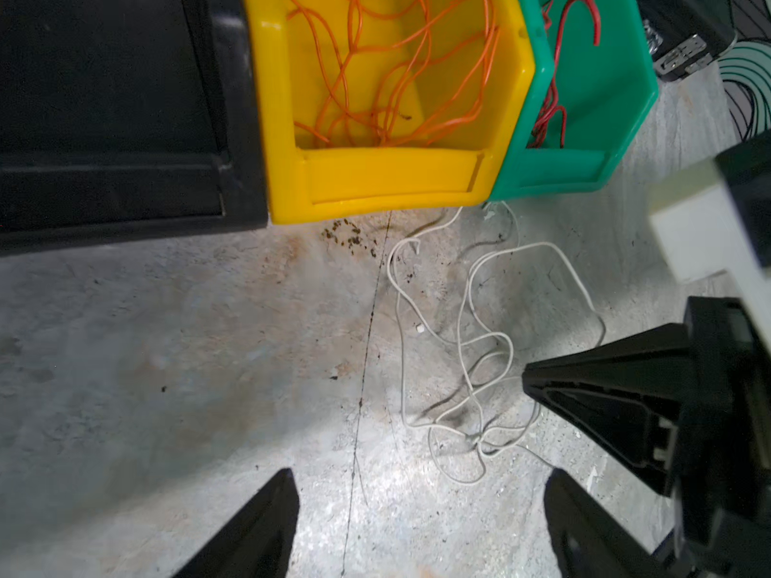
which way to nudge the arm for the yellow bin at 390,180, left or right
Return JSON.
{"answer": "left"}
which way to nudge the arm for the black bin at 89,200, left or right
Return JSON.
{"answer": "left"}
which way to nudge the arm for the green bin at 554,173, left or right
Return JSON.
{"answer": "right"}
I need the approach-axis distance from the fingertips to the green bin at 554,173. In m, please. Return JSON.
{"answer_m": 0.161}
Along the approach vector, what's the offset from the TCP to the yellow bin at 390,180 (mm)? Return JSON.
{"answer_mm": 97}
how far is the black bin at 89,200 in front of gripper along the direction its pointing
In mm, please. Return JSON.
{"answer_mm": 42}
